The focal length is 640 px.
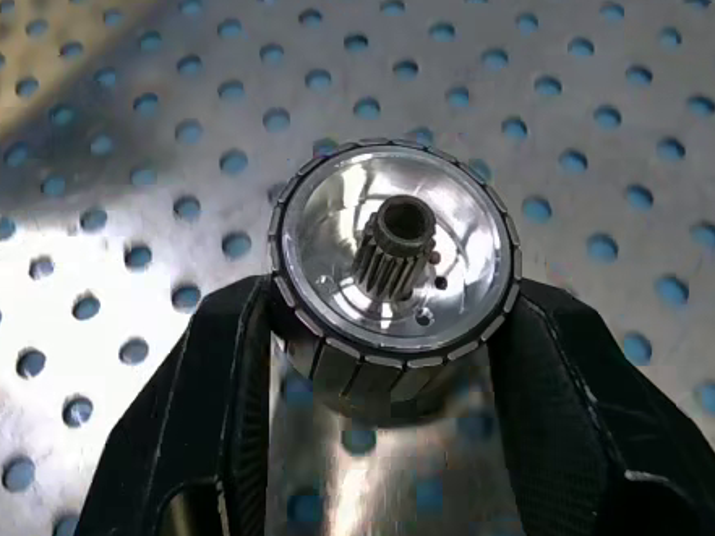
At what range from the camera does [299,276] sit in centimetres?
9.1

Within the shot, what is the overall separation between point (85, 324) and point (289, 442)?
1.86 inches

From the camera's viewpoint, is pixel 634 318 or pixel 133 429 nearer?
pixel 133 429

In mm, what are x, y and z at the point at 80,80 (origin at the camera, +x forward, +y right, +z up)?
(151, -69, 47)

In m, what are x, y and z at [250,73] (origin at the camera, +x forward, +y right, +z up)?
(0.152, -0.026, 0.047)

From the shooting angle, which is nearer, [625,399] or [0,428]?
[625,399]

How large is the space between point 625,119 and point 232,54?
9.3 cm

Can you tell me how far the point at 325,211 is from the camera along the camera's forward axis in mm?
98

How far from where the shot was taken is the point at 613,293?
12.8 centimetres

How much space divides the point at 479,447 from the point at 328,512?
1.12 inches

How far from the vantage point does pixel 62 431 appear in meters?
0.115

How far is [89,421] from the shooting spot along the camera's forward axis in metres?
0.116

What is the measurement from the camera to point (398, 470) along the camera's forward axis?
0.113 m

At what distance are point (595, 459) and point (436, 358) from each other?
1.03 inches

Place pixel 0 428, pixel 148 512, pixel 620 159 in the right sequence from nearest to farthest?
pixel 148 512, pixel 0 428, pixel 620 159

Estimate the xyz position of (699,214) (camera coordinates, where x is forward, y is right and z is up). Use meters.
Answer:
(0.135, 0.070, 0.011)

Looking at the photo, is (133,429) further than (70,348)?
No

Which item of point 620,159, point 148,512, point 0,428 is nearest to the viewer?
point 148,512

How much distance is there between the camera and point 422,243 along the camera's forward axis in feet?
0.281

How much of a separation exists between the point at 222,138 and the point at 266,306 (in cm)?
6.5

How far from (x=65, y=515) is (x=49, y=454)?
0.011 m

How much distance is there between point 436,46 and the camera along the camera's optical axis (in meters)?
0.155

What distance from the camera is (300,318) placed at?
0.291ft
